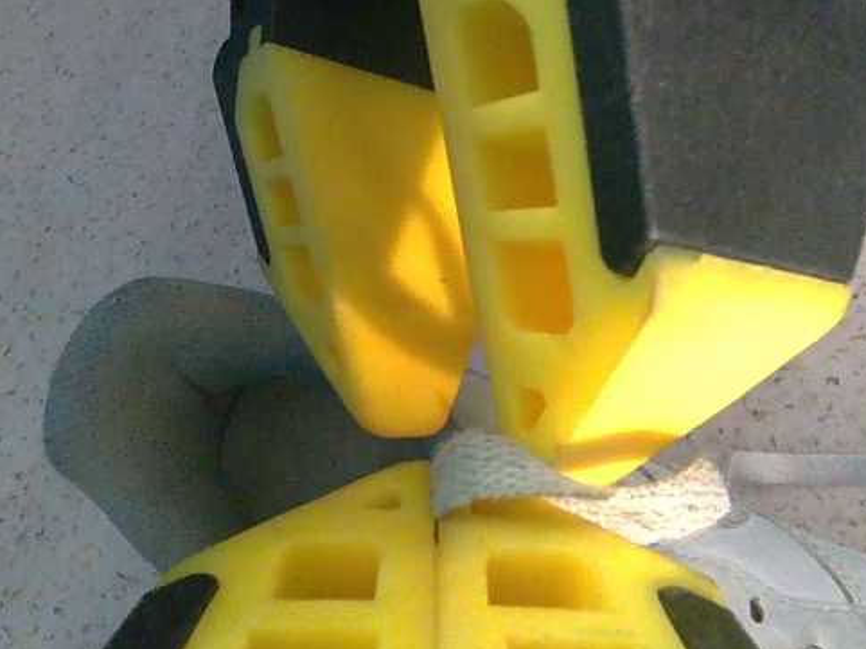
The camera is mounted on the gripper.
Operator: From the wrist camera view, is the shoe at (825, 595) on the gripper's left side?
[A] Yes
[B] No
Robot: B
Operator: From the tips of the fingers, how far forward along the approach axis is the shoe at (825, 595)?
[A] 34 mm
[B] 19 mm
[C] 59 mm
[D] 104 mm
Robot: B
